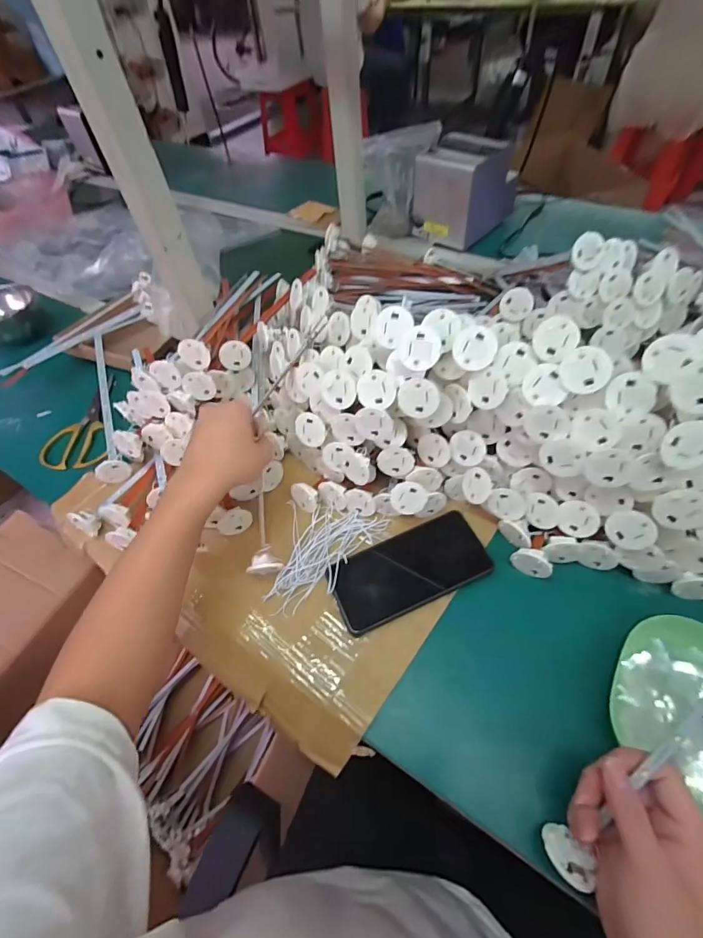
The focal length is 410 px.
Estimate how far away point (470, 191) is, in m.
0.74
